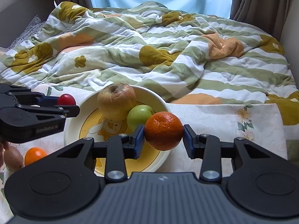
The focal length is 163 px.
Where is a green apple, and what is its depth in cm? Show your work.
Position in the image: (138, 118)
Opposite edges: (127, 123), (151, 107)
Span in the image = sqrt((151 - 127)**2 + (123 - 107)**2) = 29 px
Physical span ~ 4.7 cm
Depth = focal length * physical span / span in the image = 163 * 4.7 / 29 = 26.4 cm
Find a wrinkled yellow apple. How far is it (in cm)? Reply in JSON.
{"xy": [116, 101], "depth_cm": 25.7}
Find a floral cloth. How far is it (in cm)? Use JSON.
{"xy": [225, 121], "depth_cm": 29.5}
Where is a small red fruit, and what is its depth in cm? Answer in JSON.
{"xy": [66, 100], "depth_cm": 21.2}
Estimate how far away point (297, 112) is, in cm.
37.2
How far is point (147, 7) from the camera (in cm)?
105.7
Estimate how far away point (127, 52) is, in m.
0.70
